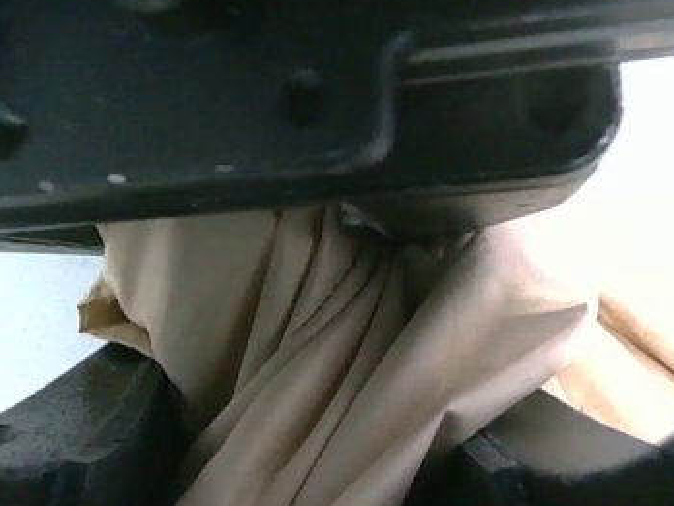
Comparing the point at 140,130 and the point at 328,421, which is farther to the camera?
the point at 328,421

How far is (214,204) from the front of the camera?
6.3 centimetres

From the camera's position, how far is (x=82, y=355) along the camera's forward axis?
0.519 ft

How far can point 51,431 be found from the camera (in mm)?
82

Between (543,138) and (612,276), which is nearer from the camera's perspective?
(543,138)

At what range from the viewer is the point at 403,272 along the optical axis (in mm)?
104

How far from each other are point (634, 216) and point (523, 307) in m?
0.139

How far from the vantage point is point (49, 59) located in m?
0.057

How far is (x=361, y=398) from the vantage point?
0.093 m

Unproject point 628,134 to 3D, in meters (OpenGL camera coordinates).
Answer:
(0.085, 0.035, -0.223)

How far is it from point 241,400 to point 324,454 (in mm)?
12

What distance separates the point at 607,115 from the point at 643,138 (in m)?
0.180

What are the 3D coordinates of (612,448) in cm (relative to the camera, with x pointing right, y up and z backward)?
(2.8, -2.0, -8.1)

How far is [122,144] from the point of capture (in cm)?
5.6

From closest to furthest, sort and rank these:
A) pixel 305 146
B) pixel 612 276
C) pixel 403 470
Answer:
pixel 305 146
pixel 403 470
pixel 612 276

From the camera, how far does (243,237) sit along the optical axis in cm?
9.7

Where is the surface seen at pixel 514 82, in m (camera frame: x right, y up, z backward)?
(0.014, 0.014, -0.062)

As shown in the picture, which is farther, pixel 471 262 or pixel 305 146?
pixel 471 262

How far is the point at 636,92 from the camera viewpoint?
0.224 meters

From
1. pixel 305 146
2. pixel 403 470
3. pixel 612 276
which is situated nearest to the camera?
pixel 305 146

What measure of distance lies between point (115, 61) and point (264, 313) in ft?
0.155
